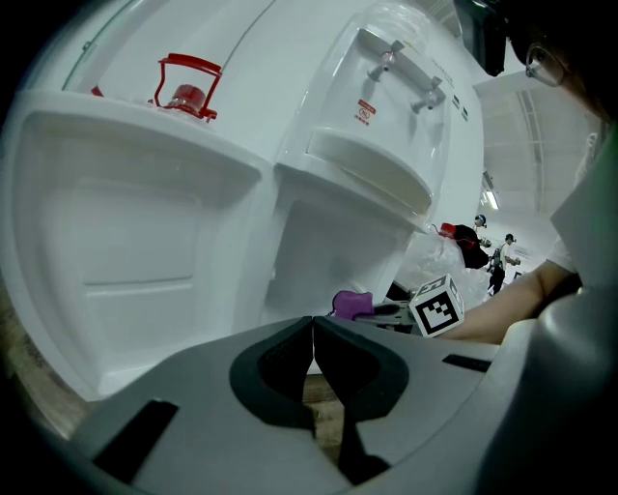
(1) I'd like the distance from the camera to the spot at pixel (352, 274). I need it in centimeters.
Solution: 30.0 cm
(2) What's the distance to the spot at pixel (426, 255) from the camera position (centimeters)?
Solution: 44.3 cm
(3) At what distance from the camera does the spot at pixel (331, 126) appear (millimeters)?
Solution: 167 mm
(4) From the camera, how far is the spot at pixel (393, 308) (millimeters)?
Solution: 261 mm
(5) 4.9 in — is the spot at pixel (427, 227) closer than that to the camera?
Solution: no
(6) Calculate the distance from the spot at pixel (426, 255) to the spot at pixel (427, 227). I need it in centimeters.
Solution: 28.6 cm
